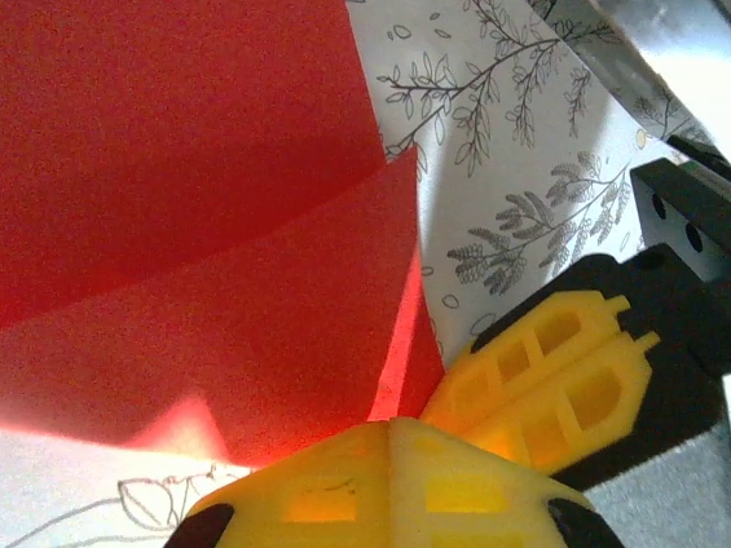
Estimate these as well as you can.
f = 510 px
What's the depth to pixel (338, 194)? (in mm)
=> 104
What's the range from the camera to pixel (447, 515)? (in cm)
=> 6.1
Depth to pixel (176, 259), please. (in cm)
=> 8.4
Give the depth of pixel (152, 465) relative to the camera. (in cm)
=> 8.3
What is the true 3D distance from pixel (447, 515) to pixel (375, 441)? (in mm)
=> 22
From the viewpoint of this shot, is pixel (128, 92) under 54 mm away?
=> No.
